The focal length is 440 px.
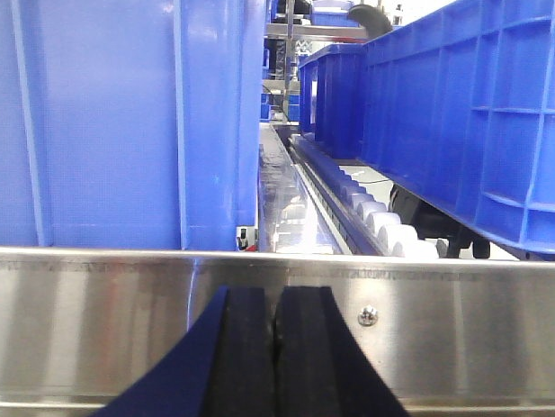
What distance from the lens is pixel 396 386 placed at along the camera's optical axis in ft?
0.767

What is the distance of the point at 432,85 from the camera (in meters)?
0.364

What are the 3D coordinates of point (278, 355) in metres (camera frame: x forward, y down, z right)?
(0.086, 0.027, 0.000)

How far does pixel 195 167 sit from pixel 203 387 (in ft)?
0.498

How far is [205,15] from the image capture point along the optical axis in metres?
0.197

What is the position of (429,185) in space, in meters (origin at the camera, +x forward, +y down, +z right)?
(0.370, -0.019, 0.123)

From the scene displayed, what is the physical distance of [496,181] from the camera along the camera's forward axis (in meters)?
0.273

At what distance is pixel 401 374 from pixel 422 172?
0.203 m

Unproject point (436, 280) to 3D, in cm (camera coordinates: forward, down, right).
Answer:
(23.4, 3.6, 8.0)

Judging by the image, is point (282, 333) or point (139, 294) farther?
point (139, 294)

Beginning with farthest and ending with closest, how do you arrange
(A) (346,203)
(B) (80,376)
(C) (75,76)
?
(A) (346,203) → (B) (80,376) → (C) (75,76)

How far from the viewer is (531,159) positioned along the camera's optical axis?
9.93 inches

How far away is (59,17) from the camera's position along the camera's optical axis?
0.186m

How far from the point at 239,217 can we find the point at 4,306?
0.124 meters

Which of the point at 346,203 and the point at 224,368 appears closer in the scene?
the point at 224,368

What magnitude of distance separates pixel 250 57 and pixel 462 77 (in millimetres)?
165

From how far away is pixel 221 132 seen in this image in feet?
0.733

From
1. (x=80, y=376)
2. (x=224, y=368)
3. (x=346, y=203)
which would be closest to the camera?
(x=224, y=368)

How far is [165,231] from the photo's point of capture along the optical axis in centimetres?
21.7

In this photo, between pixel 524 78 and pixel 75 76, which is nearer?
pixel 75 76

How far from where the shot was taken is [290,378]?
7.8 centimetres

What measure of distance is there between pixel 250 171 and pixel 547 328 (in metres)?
0.169
